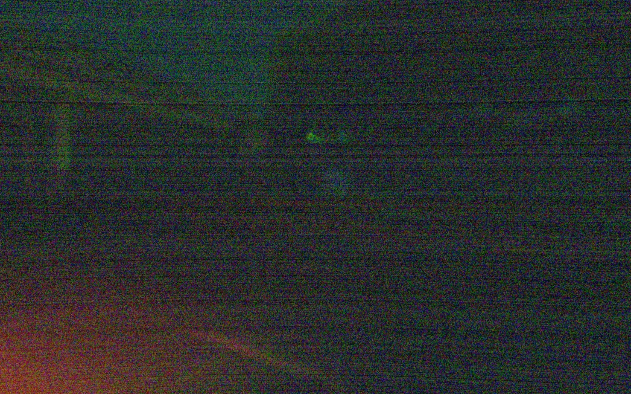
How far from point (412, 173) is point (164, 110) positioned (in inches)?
686

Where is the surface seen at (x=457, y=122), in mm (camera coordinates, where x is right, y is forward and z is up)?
(7652, 23796, 3970)

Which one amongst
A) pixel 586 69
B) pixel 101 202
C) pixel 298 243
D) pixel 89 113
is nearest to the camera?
pixel 298 243

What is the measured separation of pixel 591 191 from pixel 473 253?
64.4 ft

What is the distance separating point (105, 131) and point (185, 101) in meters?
9.02

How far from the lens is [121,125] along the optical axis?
29.4m

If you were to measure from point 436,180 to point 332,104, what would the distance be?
891cm

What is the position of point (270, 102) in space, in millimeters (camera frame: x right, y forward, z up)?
(-3510, 32508, 7119)

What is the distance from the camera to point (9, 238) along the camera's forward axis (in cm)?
1143

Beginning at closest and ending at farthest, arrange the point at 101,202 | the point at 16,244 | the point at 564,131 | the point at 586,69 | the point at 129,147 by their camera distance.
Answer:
the point at 16,244 → the point at 101,202 → the point at 586,69 → the point at 564,131 → the point at 129,147

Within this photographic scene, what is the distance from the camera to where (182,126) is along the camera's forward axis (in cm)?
3086

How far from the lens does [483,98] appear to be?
2339cm

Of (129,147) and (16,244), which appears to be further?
(129,147)

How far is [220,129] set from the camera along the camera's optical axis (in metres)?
33.5

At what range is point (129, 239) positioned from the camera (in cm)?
1125

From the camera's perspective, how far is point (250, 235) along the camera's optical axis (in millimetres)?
10801

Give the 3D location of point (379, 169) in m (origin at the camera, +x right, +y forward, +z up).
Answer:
(5.08, 34.99, 2.13)

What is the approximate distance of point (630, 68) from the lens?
2518 centimetres

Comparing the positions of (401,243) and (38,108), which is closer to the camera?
(401,243)

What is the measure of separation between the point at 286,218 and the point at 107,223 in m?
7.46

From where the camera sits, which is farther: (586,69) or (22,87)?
(586,69)

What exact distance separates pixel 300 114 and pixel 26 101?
64.7ft

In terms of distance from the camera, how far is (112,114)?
25.7 metres
